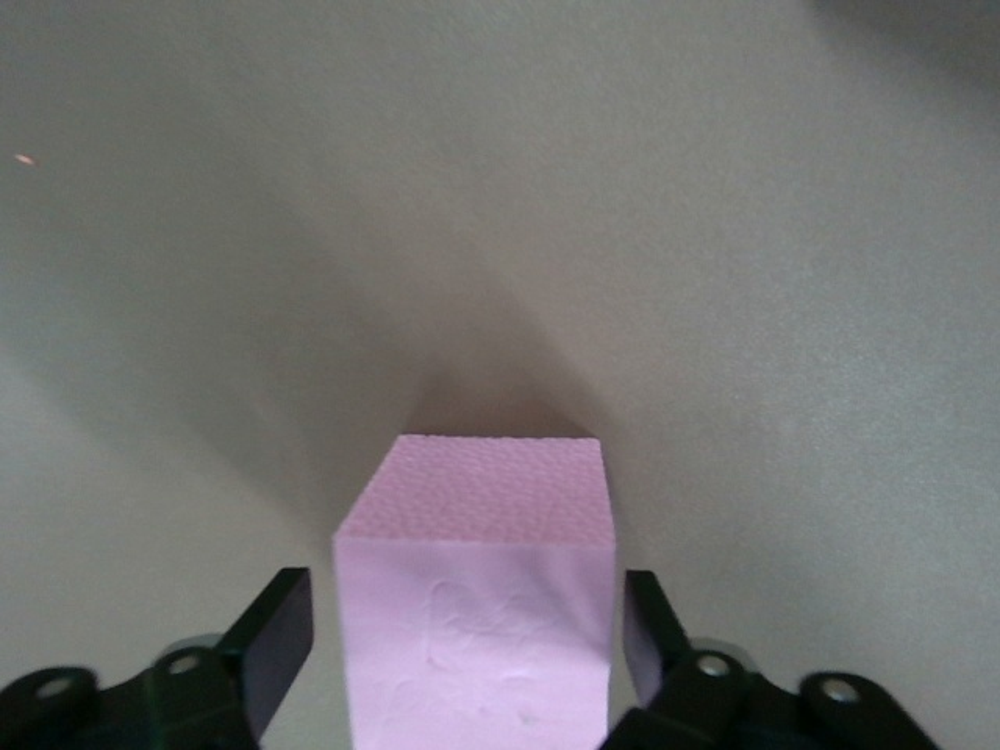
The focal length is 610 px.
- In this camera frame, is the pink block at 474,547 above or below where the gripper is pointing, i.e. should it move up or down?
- Up.
